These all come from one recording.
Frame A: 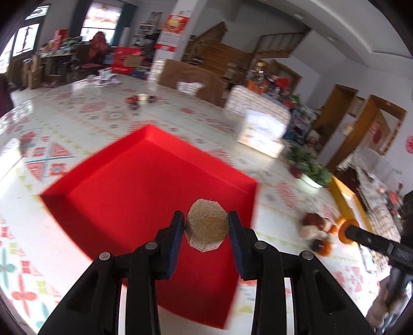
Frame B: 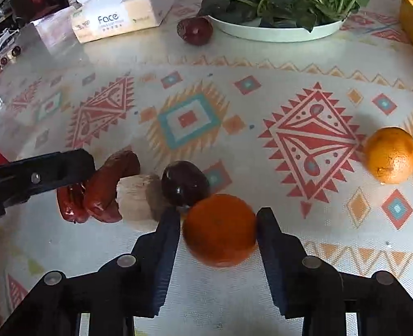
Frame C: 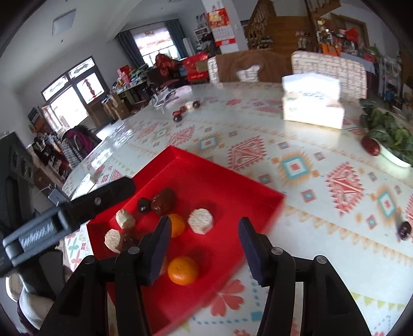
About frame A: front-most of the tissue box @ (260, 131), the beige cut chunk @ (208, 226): The beige cut chunk.
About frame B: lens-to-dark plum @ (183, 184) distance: 12.8 centimeters.
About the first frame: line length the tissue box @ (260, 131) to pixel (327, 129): 363.4 centimeters.
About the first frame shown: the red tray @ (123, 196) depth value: 19.2 centimeters.
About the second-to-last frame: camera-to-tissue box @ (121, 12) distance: 27.6 centimeters.
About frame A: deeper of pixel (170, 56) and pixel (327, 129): Pixel (327, 129).
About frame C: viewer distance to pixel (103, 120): 401.4 centimeters.
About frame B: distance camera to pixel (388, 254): 10.3 centimeters.
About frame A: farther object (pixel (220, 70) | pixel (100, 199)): Pixel (220, 70).
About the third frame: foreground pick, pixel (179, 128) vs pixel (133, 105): Pixel (179, 128).
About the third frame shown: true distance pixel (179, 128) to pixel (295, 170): 32.8 centimeters.
